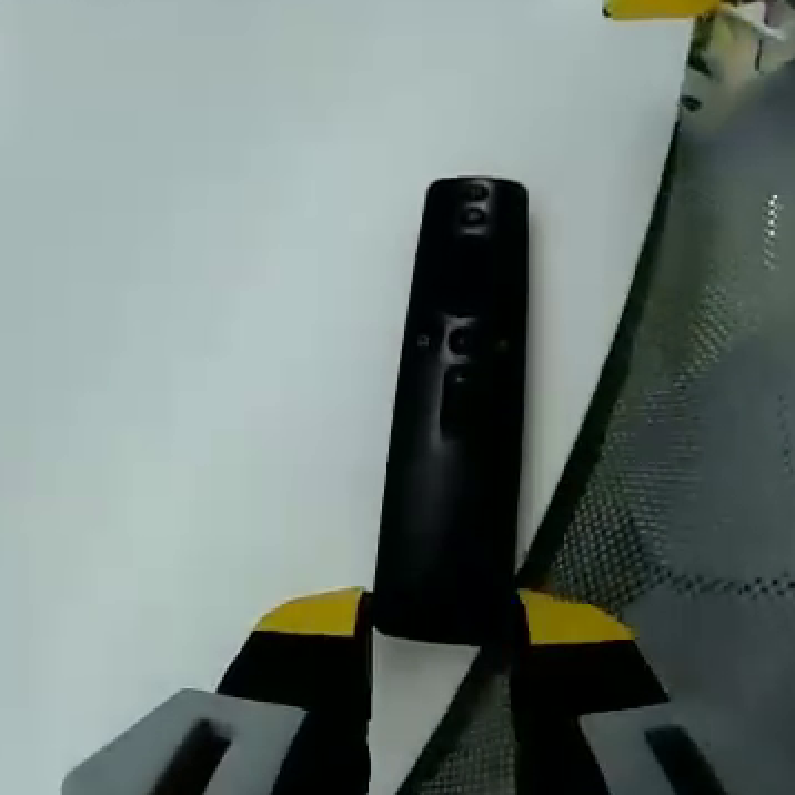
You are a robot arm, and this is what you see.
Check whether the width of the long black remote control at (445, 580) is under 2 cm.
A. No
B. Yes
A
